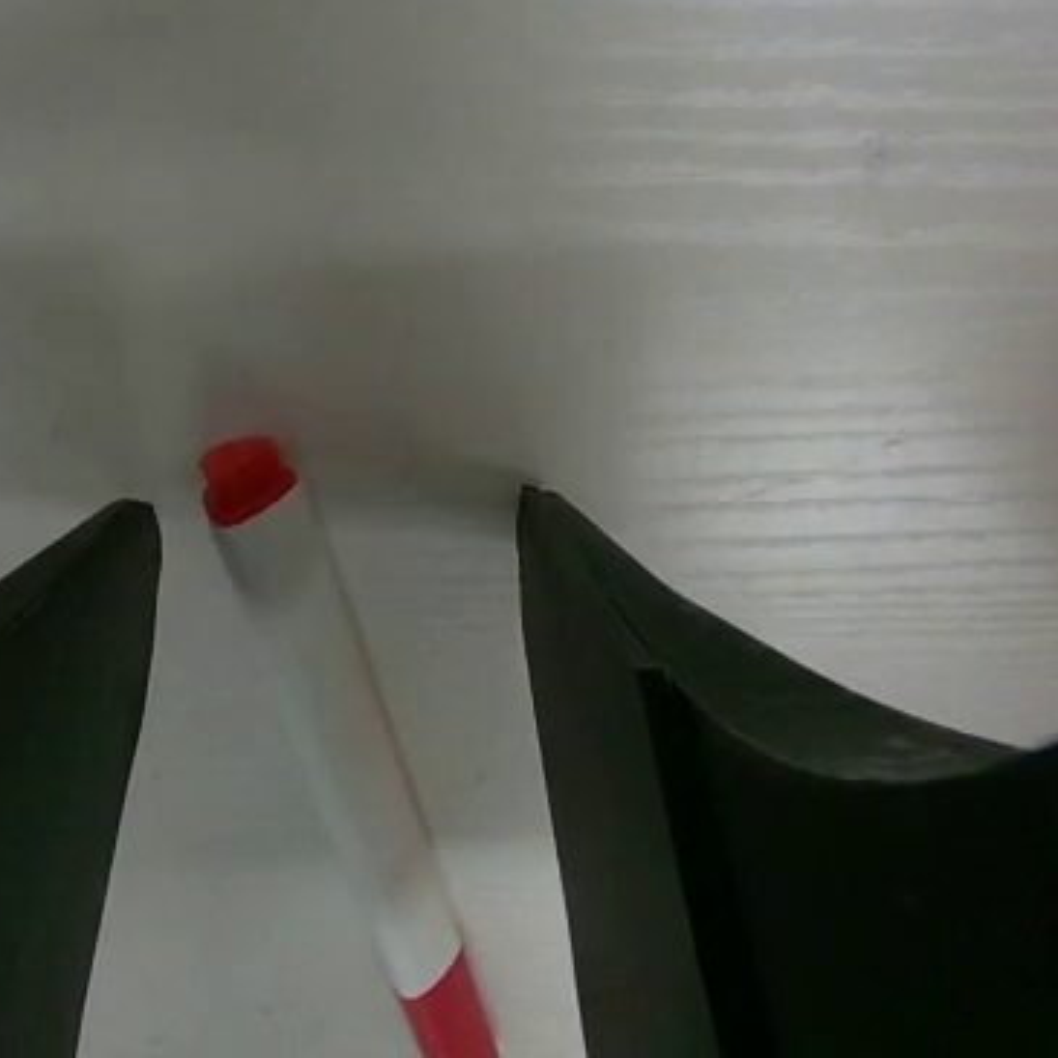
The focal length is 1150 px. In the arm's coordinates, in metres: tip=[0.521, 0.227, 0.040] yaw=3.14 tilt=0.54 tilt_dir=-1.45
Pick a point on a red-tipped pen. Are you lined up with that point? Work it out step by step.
Red-tipped pen: pixel (314, 682)
Where the gripper would land: (339, 509)
Gap right in the image ≈ -0.005 m
Gap up in the image ≈ -0.028 m
Image right, in the arm's axes = (cos(yaw), sin(yaw)) = (cos(3.14), sin(3.14)) = (-1.000, 0.002)
Image up, in the arm's axes = (-sin(yaw), cos(yaw)) = (-0.002, -1.000)
Move = gap right × image right + gap up × image up = -0.005 × (-1.000, 0.002) + (-0.028) × (-0.002, -1.000) = (0.005, 0.028) m
New position = tip + move = (0.521, 0.227) + (0.005, 0.028) = (0.526, 0.255) m
Length of the move = √(0.005² + 0.028²) = 0.028 m
Lined up (within 0.02 m)? 0.028 ≥ 0.02, so no
